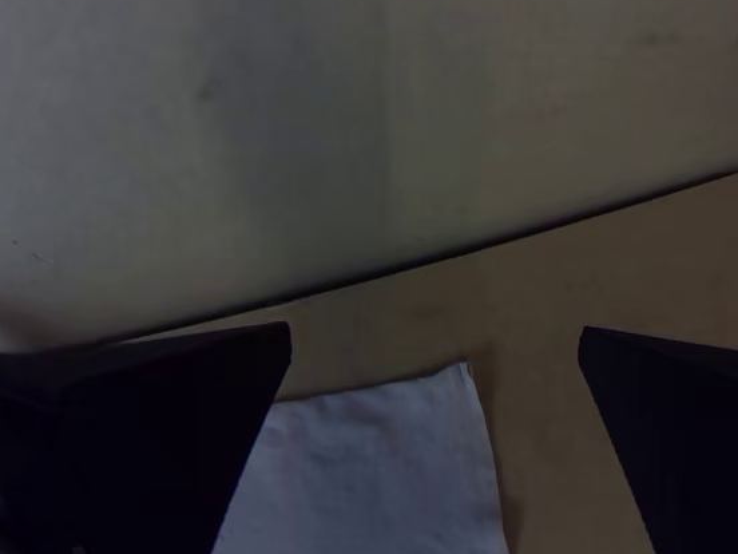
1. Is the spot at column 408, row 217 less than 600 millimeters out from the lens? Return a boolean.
true
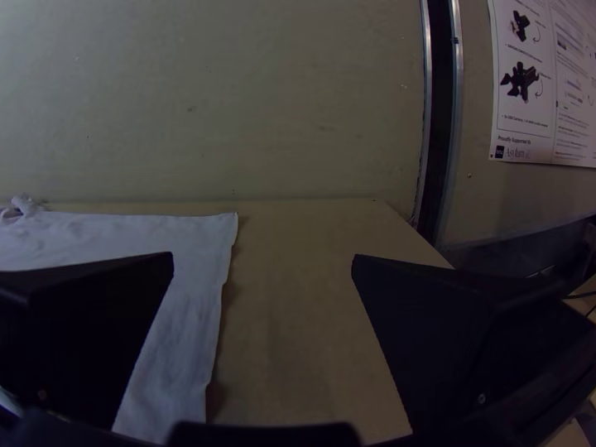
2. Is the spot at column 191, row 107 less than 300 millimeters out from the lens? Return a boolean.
false
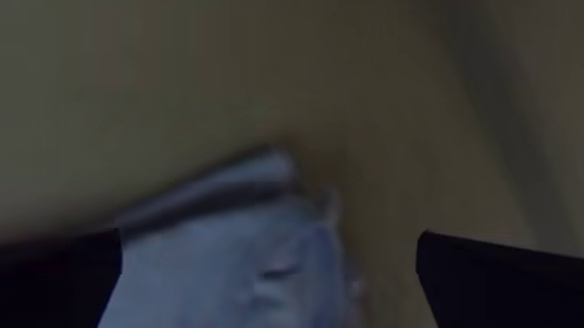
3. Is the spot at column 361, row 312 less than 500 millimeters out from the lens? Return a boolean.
true
